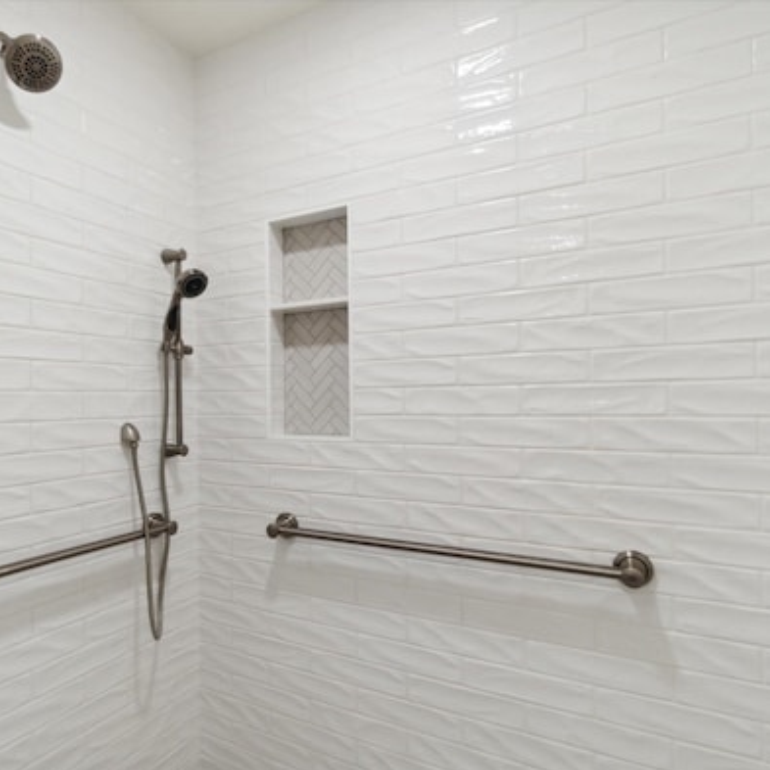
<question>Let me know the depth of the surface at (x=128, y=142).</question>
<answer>approx. 155.8 centimeters</answer>
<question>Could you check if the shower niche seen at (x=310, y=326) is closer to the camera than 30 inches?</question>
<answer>no</answer>
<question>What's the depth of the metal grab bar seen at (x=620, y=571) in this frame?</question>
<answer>approx. 118.7 centimeters</answer>
